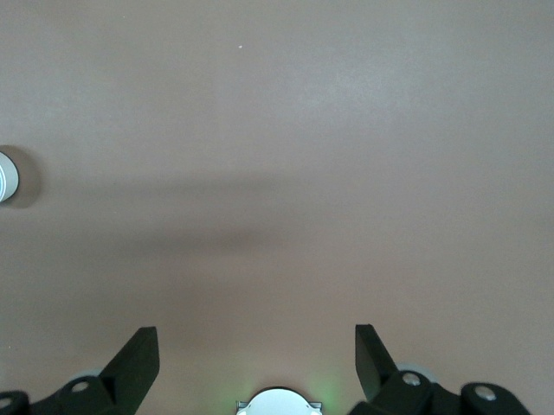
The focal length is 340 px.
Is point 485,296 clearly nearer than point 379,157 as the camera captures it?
No

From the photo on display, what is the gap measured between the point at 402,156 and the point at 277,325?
40.8 cm

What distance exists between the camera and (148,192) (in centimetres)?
63.2

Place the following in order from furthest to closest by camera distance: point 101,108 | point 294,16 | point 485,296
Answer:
point 485,296 → point 101,108 → point 294,16

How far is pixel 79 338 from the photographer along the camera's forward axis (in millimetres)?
711

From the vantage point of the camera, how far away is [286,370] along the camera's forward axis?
2.313 ft

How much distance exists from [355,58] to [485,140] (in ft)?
0.881

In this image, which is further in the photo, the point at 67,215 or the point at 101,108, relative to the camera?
the point at 67,215

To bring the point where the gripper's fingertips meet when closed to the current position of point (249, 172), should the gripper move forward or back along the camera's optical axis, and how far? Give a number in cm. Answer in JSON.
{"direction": "forward", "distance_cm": 45.0}

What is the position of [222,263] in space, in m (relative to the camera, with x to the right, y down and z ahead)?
(-0.112, 0.107, 0.657)

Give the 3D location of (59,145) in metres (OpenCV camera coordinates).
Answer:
(-0.411, -0.118, 0.620)

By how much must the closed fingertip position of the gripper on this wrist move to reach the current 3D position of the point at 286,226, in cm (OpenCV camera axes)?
(2.5, -2.7, 47.0)

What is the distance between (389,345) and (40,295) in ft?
2.397

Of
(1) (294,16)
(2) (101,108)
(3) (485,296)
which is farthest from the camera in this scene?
(3) (485,296)

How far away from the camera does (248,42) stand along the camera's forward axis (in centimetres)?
56.4

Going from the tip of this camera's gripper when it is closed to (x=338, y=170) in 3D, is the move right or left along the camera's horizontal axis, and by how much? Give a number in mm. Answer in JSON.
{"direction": "right", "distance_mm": 118}

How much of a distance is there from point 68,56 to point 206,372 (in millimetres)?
668

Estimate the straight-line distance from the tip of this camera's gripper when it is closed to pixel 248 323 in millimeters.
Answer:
551

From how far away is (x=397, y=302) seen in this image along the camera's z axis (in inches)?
25.88

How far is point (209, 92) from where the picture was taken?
0.586 m

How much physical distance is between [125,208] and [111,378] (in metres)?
0.582

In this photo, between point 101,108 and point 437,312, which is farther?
point 437,312

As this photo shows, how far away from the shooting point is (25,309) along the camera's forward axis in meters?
0.700

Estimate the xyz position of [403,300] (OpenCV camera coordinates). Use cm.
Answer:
(24.5, 18.0, 65.6)

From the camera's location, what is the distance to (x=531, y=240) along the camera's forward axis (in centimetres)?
61.6

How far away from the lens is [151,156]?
2.022ft

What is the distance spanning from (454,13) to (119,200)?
669mm
